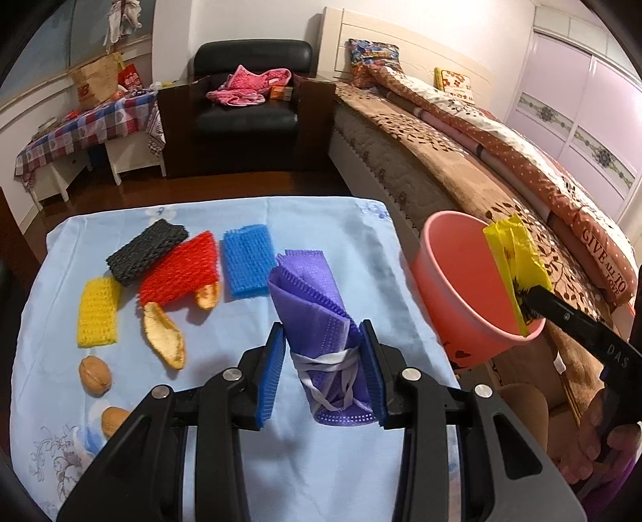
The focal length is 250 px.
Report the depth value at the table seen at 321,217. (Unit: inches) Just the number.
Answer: 12
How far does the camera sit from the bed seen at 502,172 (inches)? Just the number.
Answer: 22
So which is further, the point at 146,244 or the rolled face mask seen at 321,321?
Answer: point at 146,244
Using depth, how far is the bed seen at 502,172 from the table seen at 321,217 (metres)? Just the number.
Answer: 0.63
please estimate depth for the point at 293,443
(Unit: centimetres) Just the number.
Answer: 15
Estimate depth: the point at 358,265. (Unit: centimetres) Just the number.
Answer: 28
